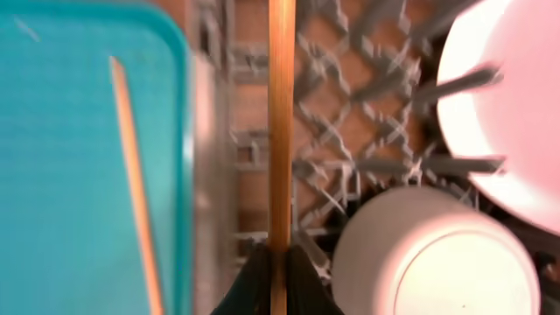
depth reading for the wooden chopstick at x=280, y=131:
0.086 m
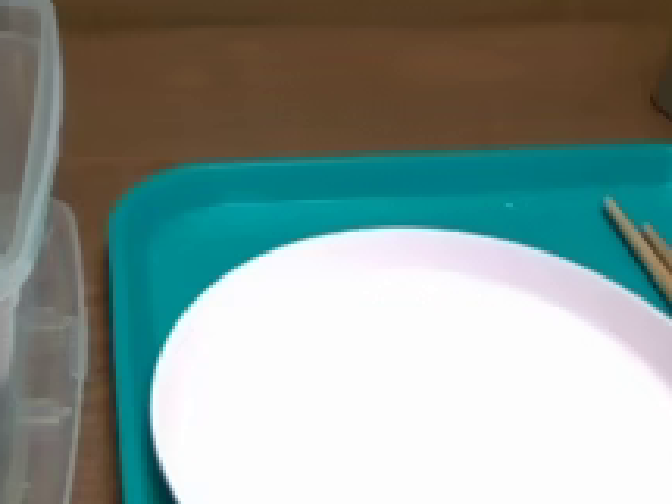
depth reading for point x=586, y=424:
0.346 m
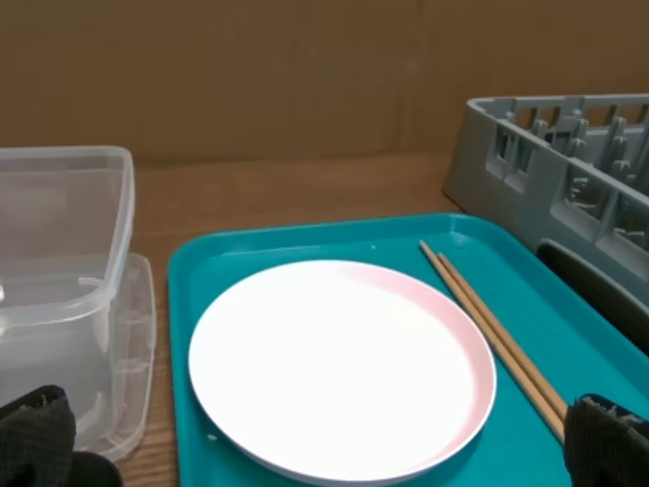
depth reading for point x=529, y=233:
0.460 m
